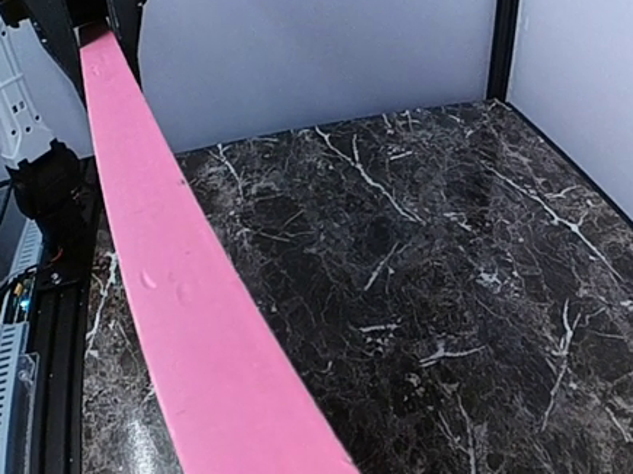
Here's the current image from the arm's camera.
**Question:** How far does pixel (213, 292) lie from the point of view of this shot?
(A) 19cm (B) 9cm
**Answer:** (B)

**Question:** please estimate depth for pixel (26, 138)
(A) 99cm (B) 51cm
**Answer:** (B)

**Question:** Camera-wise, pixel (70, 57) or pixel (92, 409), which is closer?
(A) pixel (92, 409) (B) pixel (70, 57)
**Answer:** (B)

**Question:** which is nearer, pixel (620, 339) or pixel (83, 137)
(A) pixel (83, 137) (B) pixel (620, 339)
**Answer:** (B)

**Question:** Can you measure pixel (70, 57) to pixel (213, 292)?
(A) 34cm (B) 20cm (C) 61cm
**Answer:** (B)

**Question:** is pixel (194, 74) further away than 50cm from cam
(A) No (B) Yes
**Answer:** (B)

